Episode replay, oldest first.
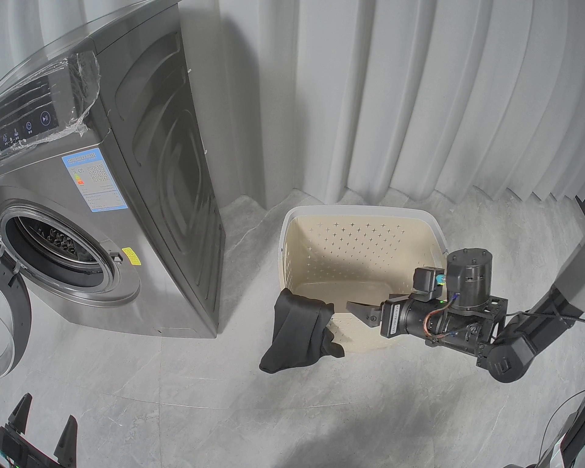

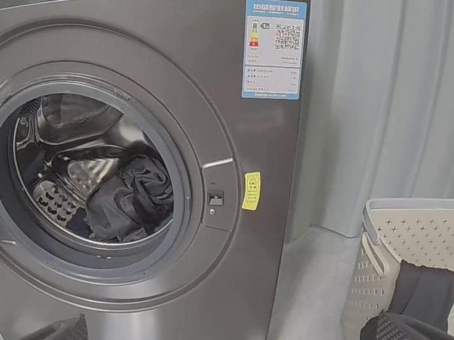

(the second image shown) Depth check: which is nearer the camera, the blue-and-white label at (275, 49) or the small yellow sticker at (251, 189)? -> the blue-and-white label
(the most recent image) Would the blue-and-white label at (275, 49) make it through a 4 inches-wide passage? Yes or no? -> yes
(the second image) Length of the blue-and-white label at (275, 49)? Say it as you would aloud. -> four inches
